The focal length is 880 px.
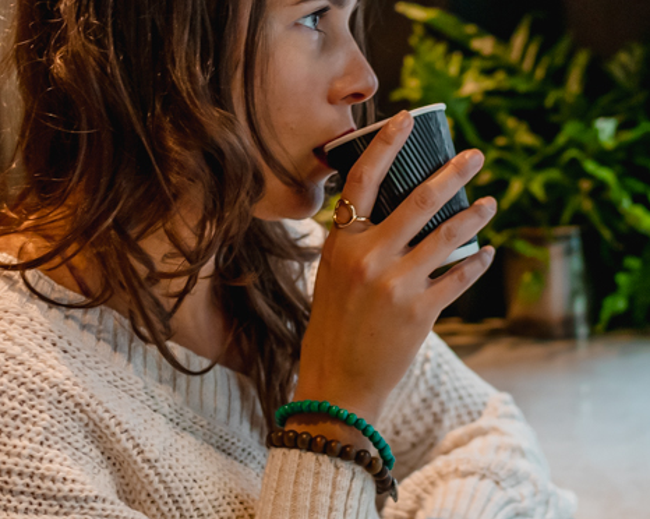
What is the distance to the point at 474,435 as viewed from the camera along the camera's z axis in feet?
3.15

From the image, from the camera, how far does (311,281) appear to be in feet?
3.48

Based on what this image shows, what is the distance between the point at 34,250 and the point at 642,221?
1290mm

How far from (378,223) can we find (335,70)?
0.47 feet

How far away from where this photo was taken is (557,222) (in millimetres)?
1873

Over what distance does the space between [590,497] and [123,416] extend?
0.59m

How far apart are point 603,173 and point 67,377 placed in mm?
1303

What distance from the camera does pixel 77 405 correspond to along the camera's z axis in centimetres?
65

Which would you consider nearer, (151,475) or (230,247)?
(151,475)

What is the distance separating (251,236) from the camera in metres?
0.96

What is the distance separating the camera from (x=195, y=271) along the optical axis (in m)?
0.72

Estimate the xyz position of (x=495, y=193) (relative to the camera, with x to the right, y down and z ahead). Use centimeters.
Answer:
(37, -14, 190)

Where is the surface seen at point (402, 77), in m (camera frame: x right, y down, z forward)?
(0.18, -0.42, 2.01)

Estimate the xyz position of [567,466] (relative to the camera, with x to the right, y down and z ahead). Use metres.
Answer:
(0.31, 0.26, 1.12)

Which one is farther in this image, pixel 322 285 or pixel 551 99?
pixel 551 99

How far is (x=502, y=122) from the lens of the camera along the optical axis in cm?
188

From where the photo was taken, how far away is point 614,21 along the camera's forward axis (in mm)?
1896

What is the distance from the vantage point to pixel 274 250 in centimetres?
97

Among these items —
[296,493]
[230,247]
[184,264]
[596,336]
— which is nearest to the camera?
[296,493]

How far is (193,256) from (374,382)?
7.0 inches

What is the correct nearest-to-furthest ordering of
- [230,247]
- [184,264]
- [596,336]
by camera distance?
1. [184,264]
2. [230,247]
3. [596,336]

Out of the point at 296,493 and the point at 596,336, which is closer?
the point at 296,493

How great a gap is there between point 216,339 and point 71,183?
237 millimetres
